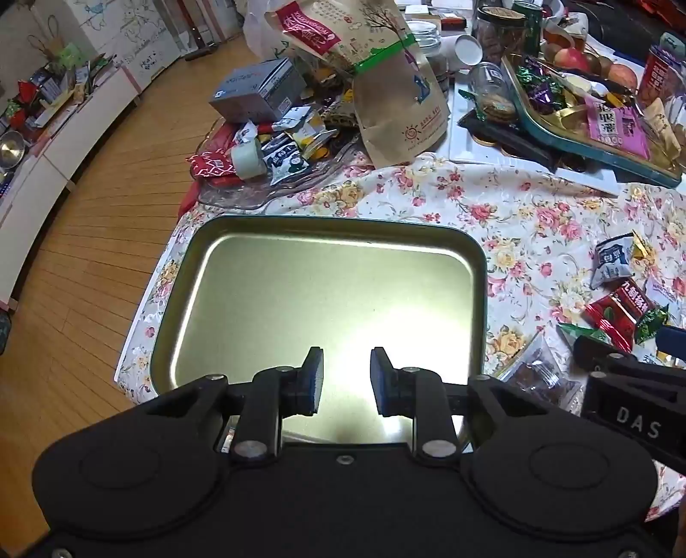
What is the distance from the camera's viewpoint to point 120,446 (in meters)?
0.050

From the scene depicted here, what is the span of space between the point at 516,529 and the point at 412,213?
327 mm

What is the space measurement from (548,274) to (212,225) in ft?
1.209

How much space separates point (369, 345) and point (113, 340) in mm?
818

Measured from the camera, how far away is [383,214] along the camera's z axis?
34.4 cm

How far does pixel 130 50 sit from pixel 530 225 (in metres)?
2.425

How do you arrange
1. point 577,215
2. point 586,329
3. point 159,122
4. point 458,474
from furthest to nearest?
1. point 159,122
2. point 577,215
3. point 586,329
4. point 458,474

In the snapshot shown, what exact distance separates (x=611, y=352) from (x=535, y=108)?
1.046ft

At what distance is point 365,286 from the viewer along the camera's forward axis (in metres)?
0.305

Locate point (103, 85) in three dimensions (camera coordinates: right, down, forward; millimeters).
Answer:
(-1393, -1118, 1175)

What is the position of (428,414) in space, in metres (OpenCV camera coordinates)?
(0.021, 0.034, 0.074)

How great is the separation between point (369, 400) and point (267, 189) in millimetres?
254

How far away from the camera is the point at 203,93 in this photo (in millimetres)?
1280

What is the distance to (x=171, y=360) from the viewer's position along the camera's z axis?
305mm

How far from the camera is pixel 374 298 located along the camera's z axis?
0.299 meters

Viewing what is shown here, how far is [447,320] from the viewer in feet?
0.905

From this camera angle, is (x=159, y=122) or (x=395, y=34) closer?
(x=395, y=34)

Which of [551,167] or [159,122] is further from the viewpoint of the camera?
[159,122]

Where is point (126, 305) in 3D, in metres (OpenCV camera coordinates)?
(-0.631, 0.073, 0.762)

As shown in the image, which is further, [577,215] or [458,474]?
[577,215]

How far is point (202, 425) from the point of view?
68mm

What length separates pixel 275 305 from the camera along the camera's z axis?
1.033 ft

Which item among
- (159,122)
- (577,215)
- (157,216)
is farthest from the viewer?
(159,122)
